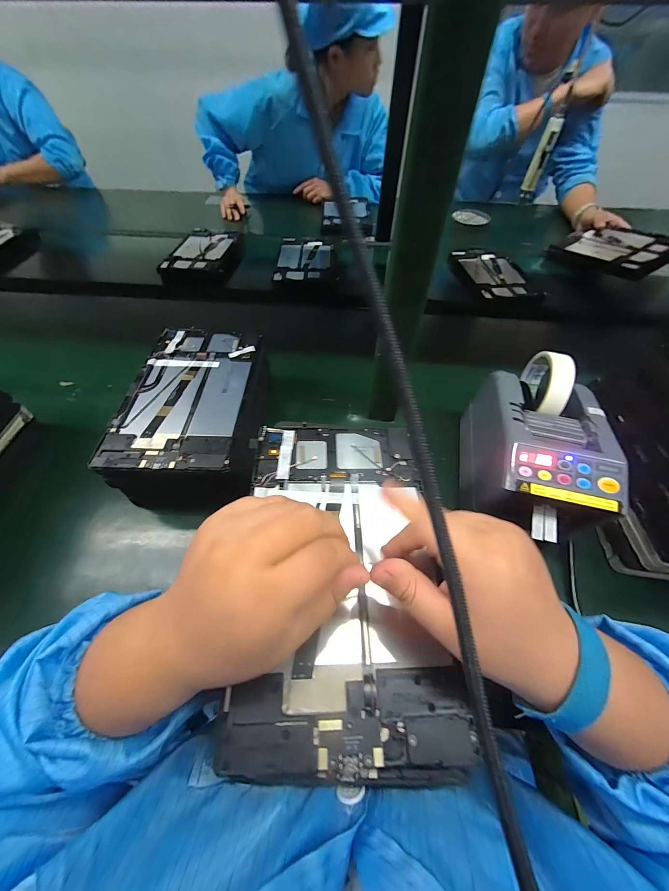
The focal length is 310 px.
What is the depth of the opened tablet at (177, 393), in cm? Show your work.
Opposite edges: (108, 426), (257, 426)
Actual size ≈ 18.8 cm
Size in pixels = 257 - 108 = 149 px
Depth = focal length · actual size / size in pixels = 310 · 18.8 / 149 = 39.1 cm
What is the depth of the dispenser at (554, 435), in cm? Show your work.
Opposite edges: (543, 350), (543, 542)
Actual size ≈ 22.1 cm
Size in pixels = 542 - 350 = 192 px
Depth = focal length · actual size / size in pixels = 310 · 22.1 / 192 = 35.7 cm
